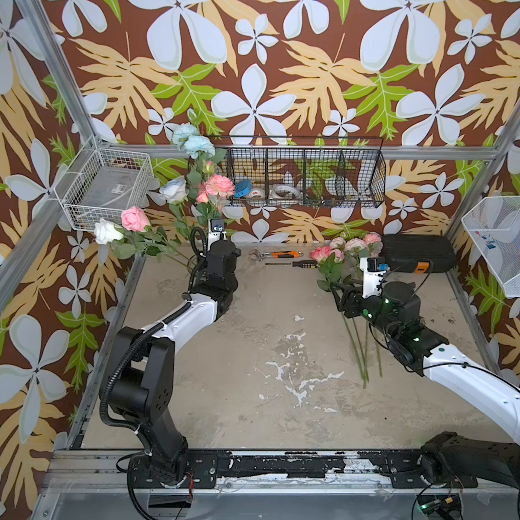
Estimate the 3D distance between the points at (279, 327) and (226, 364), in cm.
20.0
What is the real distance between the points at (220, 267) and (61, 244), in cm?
45.0
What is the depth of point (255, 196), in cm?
98.6
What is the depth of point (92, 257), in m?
0.96
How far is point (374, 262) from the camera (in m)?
0.68
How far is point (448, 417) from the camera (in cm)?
83.9
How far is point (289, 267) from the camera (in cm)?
116.5
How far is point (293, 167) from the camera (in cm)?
98.1
